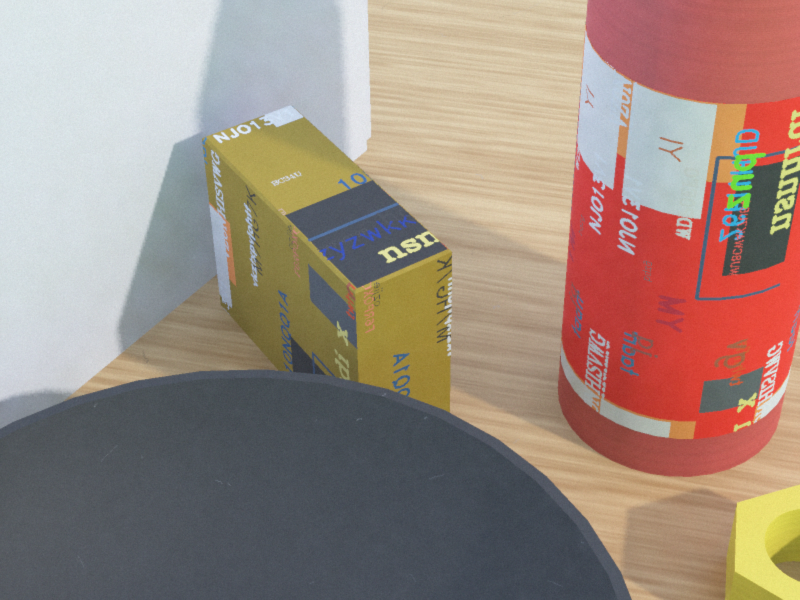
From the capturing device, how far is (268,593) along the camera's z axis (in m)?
0.39

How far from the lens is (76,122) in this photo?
1.354ft

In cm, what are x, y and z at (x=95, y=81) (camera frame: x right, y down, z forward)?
(-8.0, -5.7, 41.3)

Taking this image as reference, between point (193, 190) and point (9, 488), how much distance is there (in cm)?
12.0

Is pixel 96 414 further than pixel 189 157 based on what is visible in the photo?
No

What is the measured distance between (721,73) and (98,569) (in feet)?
0.63

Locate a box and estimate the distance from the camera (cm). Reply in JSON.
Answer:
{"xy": [326, 261], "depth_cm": 40.0}

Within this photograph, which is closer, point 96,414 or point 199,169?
point 96,414

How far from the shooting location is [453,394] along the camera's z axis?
45.4 cm

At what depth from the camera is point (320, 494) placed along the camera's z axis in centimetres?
39.8

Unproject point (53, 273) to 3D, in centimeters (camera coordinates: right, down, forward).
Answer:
(-9.5, -0.7, 42.8)

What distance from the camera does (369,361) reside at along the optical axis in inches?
16.11

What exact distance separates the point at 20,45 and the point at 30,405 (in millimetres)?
109

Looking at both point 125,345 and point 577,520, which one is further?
point 125,345

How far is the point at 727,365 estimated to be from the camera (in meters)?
0.40

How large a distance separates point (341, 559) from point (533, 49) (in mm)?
264

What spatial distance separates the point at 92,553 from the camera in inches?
15.38

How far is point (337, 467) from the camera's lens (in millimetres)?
397
